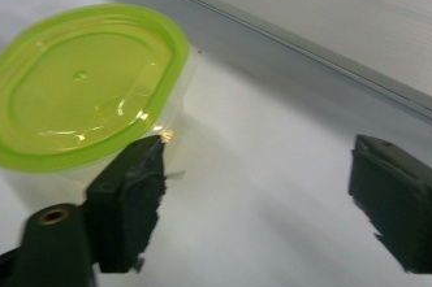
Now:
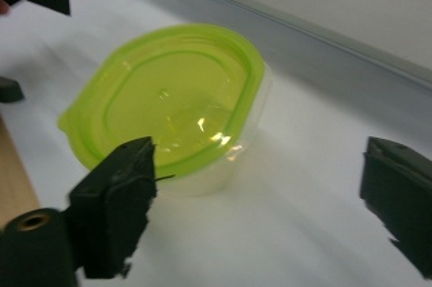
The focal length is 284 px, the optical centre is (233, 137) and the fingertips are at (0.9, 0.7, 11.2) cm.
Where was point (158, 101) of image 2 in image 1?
[74, 84]
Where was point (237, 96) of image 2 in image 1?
[159, 78]
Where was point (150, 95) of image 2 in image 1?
[65, 77]
